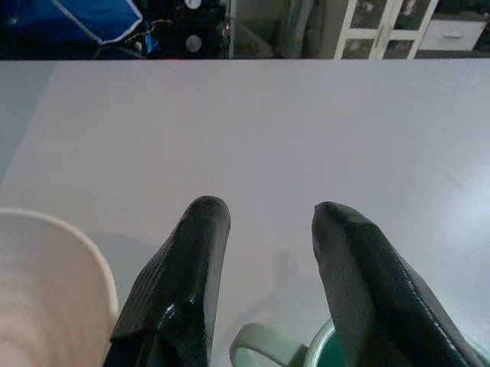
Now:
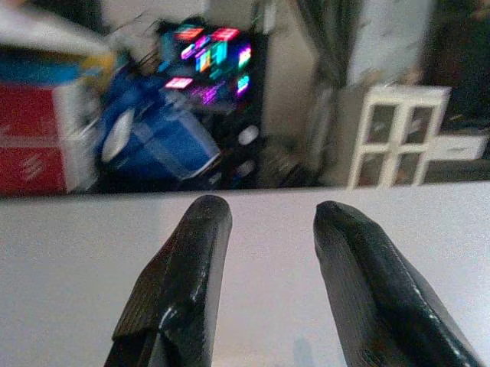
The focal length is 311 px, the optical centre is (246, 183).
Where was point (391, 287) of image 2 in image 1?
on the gripper
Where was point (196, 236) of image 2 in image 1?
on the gripper
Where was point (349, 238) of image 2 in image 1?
on the gripper
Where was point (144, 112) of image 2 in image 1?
out of view
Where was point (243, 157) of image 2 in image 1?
[192, 27]
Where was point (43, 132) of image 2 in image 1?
out of view
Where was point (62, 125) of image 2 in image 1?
out of view
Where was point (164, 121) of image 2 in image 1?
out of view
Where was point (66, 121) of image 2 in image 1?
out of view
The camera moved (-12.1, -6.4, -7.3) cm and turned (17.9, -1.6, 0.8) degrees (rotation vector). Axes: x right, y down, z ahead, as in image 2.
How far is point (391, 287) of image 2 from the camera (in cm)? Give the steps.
Same point in image 1: it moves with the camera, so can't triangulate
Depth ≈ 6.1 cm
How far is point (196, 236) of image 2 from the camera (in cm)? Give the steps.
Same point in image 1: it moves with the camera, so can't triangulate
Depth ≈ 7.3 cm
